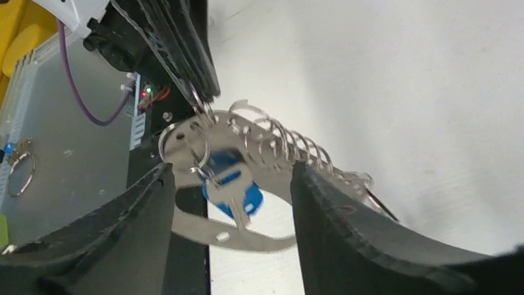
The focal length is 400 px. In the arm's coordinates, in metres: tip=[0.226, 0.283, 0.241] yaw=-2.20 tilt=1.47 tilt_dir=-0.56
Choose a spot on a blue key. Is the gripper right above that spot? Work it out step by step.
Blue key: pixel (232, 184)
Spot straight below the gripper: (398, 278)
Gap right in the picture ≈ -0.021 m
Gap up in the picture ≈ 0.012 m
Picture right, in the arm's axes = (cos(yaw), sin(yaw)) = (cos(-2.20), sin(-2.20)) = (-0.589, -0.808)
Picture up, in the arm's axes = (-sin(yaw), cos(yaw)) = (0.808, -0.589)
Move = gap right * picture right + gap up * picture up = -0.021 * (-0.589, -0.808) + 0.012 * (0.808, -0.589) = (0.022, 0.010) m
New position = tip + move = (0.226, 0.283) + (0.022, 0.010) = (0.248, 0.293) m
Length of the move = sqrt(0.022^2 + 0.010^2) = 0.024 m
Lined up (within 0.02 m)? 0.024 >= 0.02, so no
